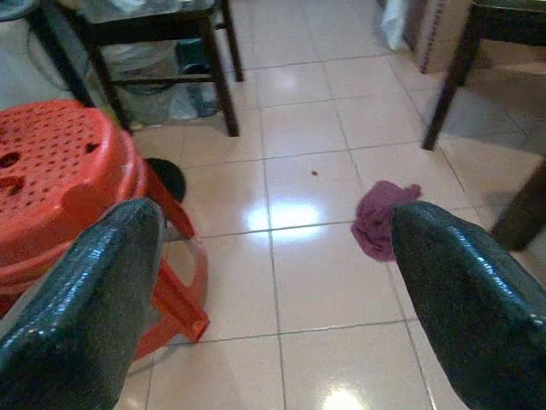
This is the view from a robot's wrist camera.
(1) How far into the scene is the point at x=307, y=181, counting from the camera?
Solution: 99.3 cm
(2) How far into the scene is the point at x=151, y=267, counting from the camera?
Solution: 9.2 cm
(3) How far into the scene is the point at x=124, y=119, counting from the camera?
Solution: 109.0 cm
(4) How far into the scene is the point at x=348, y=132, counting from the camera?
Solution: 110.0 cm
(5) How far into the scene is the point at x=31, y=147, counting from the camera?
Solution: 49.6 cm
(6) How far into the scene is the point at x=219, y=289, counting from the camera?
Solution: 83.1 cm
